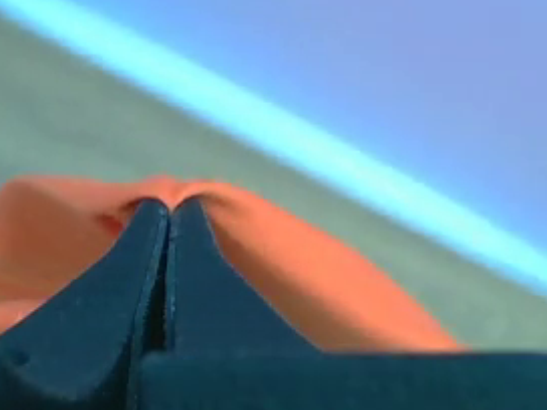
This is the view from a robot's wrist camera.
Estimate, in the real 3D scene, the distance from the spot at (375, 199) to the spot at (459, 336). Measure in inches. No need to be exact. Answer in JSON.
=> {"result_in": 6}
Estimate, in the real 3D scene, the distance from the spot at (149, 109) to the spot at (503, 13). Measure in inches. No need to be exact. Answer in JSON.
=> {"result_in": 12}
Estimate, in the real 3D scene, the distance from the spot at (543, 37) to the spot at (115, 270). Measure in inches. No need to be exact. Answer in JSON.
=> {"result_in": 21}
Is the spot at (459, 336) more than 60 inches from where the picture was taken? Answer in JSON.
=> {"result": false}
How far away does the spot at (503, 13) sit from the point where this was shot (inches)? No need to be exact. Answer in JSON.
=> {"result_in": 23}
Quick one: depth of the spot at (543, 37) (inches)? No need to be exact. Answer in JSON.
=> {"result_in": 23}
Need to know the nearer one: the spot at (73, 340) or the spot at (149, 109). Answer in JSON.
=> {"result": "spot at (73, 340)"}
